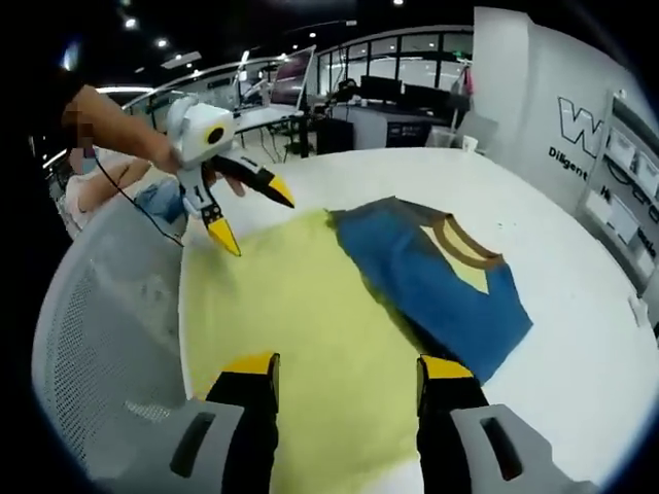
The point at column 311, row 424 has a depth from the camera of 14.6 cm.
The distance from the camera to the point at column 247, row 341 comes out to 20.1 cm.
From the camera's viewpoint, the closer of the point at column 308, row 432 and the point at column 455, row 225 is the point at column 308, row 432.
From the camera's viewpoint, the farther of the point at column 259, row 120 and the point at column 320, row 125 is the point at column 320, row 125.
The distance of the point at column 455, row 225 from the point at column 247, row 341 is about 36.0 cm.
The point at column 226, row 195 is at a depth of 43.0 cm.
